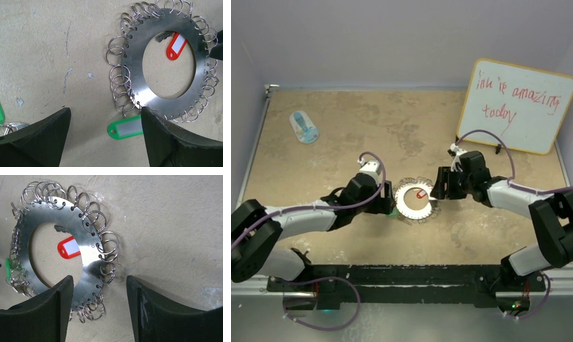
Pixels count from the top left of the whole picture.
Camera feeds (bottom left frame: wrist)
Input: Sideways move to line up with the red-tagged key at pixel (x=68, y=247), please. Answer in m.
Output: 0.035 meters to the left.
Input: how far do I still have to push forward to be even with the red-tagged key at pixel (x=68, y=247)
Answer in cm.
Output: Approximately 3.9 centimeters.
